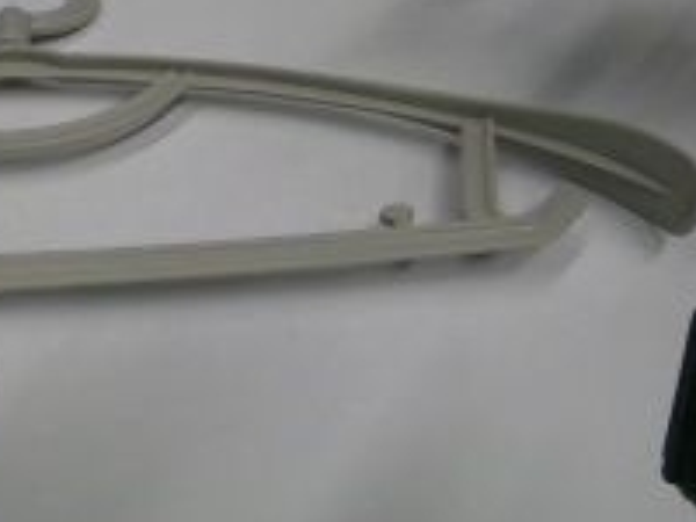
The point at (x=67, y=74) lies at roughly 25.9 cm from the camera.
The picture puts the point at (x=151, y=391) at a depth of 18.4 cm.
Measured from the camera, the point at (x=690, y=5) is 37.4 cm away.
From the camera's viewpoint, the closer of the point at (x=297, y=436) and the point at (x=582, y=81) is the point at (x=297, y=436).
